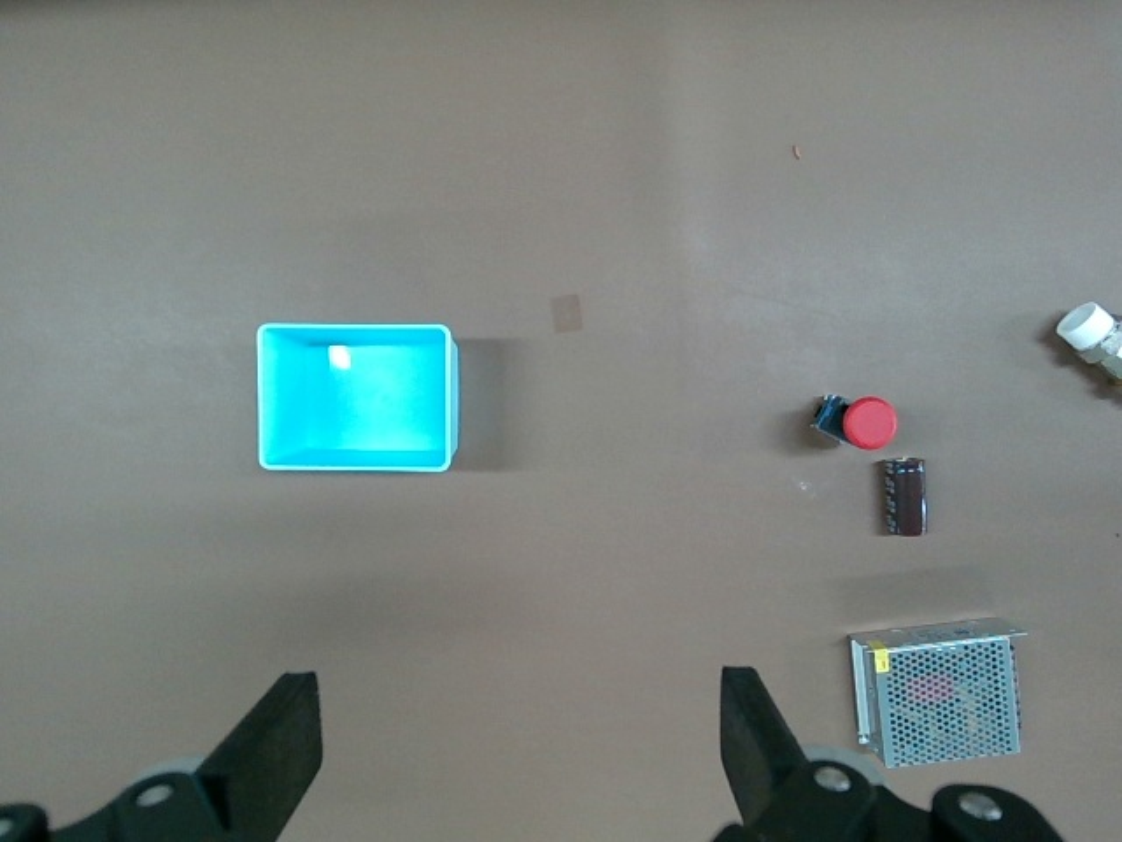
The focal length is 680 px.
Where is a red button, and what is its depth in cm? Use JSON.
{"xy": [870, 416], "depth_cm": 48.4}
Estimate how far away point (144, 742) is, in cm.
59.0
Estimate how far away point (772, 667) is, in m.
0.582
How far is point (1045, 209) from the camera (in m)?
0.558
